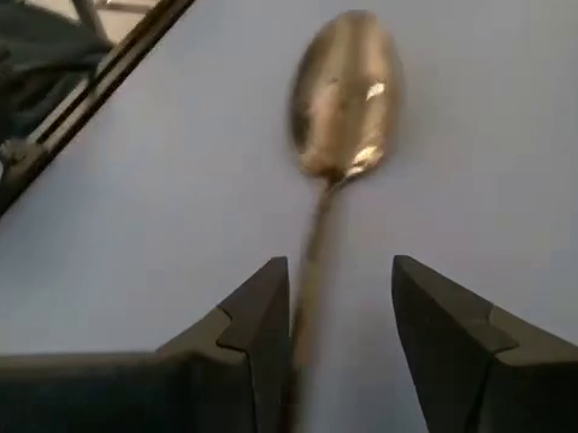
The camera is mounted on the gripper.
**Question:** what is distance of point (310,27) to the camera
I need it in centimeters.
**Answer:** 20.5

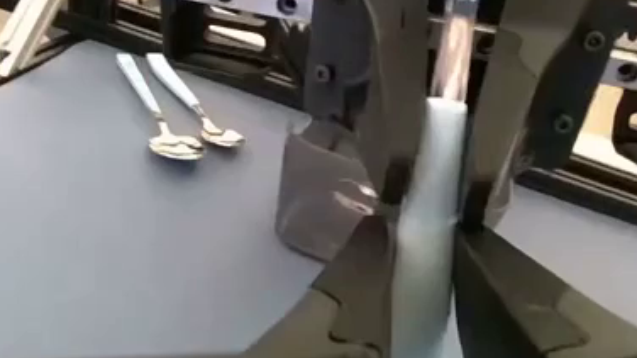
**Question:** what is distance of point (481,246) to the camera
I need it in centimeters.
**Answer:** 8.9

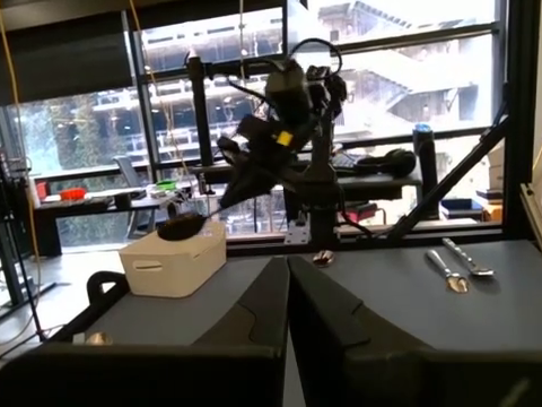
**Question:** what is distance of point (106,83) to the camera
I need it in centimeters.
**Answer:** 311.1

